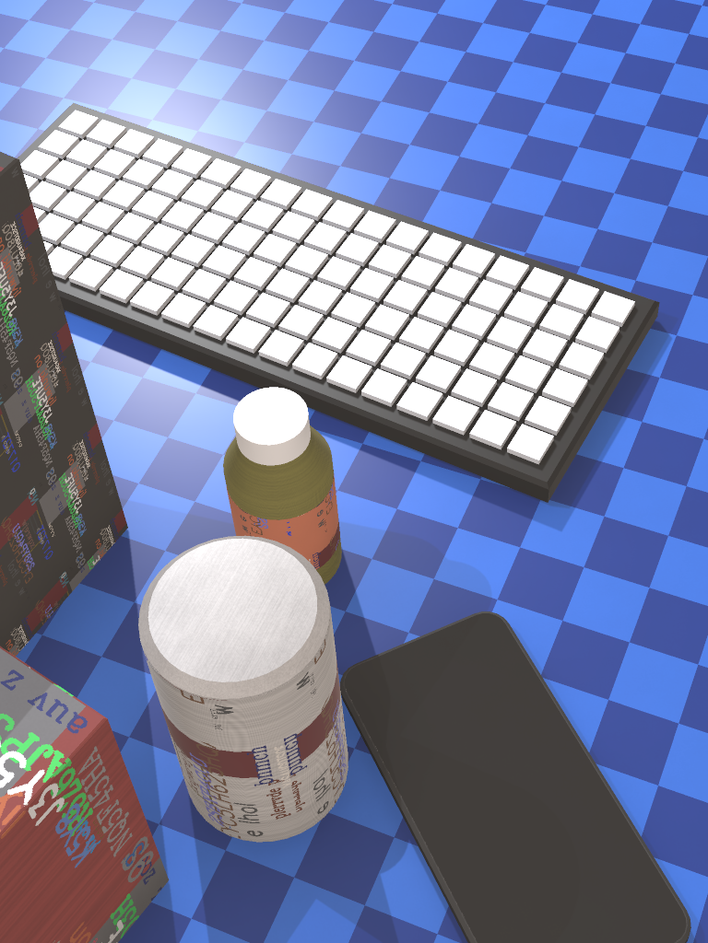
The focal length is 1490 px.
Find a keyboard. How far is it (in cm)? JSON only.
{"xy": [332, 298], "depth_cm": 74.3}
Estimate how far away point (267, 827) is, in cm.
57.2
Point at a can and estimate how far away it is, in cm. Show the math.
Position in the image: (248, 684)
Edges: (164, 716), (336, 661)
Size in the image = √((336 − 164)² + (716 − 661)²) = 181 px
Real size ≈ 6.4 cm
Depth = focal length × real size ÷ size in the image = 1490 × 6.4 ÷ 181 = 52.7 cm
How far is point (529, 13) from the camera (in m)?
0.905
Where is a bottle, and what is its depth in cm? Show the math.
Position in the image: (283, 478)
Edges: (228, 494), (334, 481)
Size in the image = √((334 − 228)² + (494 − 481)²) = 107 px
Real size ≈ 4.4 cm
Depth = focal length × real size ÷ size in the image = 1490 × 4.4 ÷ 107 = 61.3 cm
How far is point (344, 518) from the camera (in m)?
0.681
